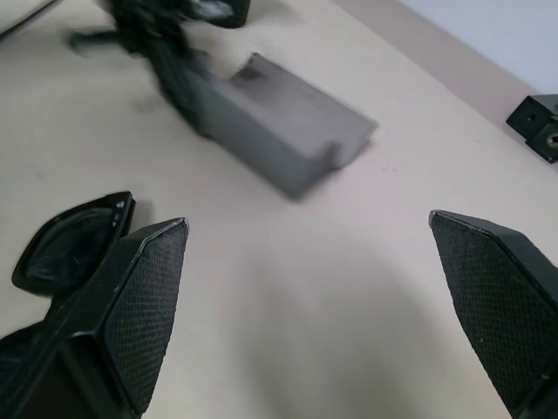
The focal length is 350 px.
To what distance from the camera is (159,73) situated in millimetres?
250

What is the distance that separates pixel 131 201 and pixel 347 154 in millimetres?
178

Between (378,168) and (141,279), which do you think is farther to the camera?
(378,168)

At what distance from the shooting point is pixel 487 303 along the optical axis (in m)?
0.074

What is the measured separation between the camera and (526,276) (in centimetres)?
6.4

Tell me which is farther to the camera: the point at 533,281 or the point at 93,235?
the point at 93,235

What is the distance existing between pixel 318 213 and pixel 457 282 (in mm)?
167

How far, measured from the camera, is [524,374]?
0.206ft

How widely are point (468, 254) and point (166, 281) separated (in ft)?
0.240

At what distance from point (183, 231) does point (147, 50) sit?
0.687 ft

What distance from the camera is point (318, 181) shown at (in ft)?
0.894

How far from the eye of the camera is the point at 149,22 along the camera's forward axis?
0.243m

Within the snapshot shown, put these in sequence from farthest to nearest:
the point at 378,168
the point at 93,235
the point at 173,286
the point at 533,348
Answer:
the point at 378,168 > the point at 93,235 > the point at 173,286 > the point at 533,348

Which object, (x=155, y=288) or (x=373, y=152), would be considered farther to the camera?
(x=373, y=152)

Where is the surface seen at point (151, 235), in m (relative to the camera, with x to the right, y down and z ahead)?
(-0.028, 0.006, 0.079)

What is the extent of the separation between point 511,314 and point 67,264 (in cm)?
19.6

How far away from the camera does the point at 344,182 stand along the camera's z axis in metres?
0.282

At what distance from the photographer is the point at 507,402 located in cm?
6.7

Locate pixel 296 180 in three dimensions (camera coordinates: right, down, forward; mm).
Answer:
(15, -21, 249)

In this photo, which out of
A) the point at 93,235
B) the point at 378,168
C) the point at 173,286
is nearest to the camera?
the point at 173,286

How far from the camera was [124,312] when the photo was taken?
2.45 inches

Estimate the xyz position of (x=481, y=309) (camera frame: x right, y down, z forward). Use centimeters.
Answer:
(4.6, 2.2, 7.6)
